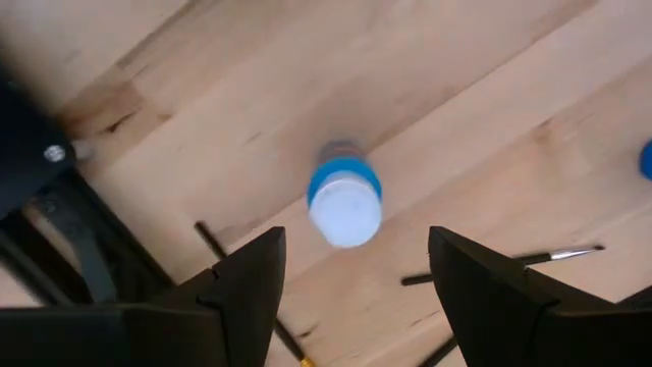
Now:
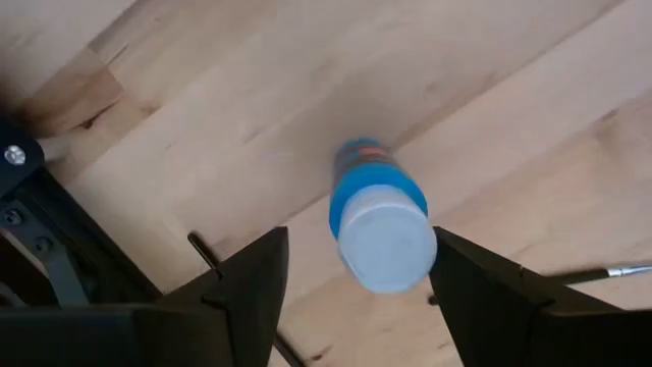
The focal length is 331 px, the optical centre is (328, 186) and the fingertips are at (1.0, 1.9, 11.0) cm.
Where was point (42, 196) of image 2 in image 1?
[71, 190]
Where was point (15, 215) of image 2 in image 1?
[50, 205]
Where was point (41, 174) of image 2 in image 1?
[70, 172]
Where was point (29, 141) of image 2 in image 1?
[65, 141]
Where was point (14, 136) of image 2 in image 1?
[56, 137]
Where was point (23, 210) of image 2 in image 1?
[57, 200]
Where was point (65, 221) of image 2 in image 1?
[91, 211]
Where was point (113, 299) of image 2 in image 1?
[131, 280]
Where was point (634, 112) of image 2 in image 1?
[565, 121]
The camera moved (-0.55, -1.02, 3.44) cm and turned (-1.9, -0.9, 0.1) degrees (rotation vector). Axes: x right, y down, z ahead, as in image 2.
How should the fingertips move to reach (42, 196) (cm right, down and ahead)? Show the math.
Match in image 1: (71, 190)
Lens distortion: small
With the camera's turn undone = (71, 190) rotated by (1.9, 0.9, -0.1) degrees = (79, 179)
Disparity in x = 79 - 42 = 37 px
Pixels from centre = 79 - 328 = -249 px
Depth = (focal length * move right - pixels from centre * move ahead) / disparity = (331 * (-0.55) - (-249) * 3.44) / 37 = (-182.05 - (-856.56)) / 37 = 674.51 / 37 = 18.2 cm
Right of the camera ≈ -16.0 cm
Down from the camera ≈ 0.6 cm
Offset = (right, down, depth) - fingertips = (-16.0, 0.6, 18.2) - (1.0, 1.9, 11.0) = (-17.0, -1.3, 7.2) cm
Between the fingers? no
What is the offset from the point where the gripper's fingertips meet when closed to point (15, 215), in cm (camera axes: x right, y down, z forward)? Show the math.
Match in image 1: (50, 205)
Lens distortion: small
With the camera's turn undone = (50, 205) rotated by (1.9, 0.9, -0.1) degrees = (59, 194)
Disparity in x = 59 - 15 = 44 px
Pixels from centre = 59 - 328 = -269 px
Depth = (focal length * move right - pixels from centre * move ahead) / disparity = (331 * (-0.55) - (-269) * 3.44) / 44 = (-182.05 - (-925.36)) / 44 = 743.31 / 44 = 16.9 cm
Right of the camera ≈ -16.2 cm
Down from the camera ≈ 1.5 cm
Offset = (right, down, depth) - fingertips = (-16.2, 1.5, 16.9) - (1.0, 1.9, 11.0) = (-17.2, -0.4, 5.9) cm
Between the fingers? no
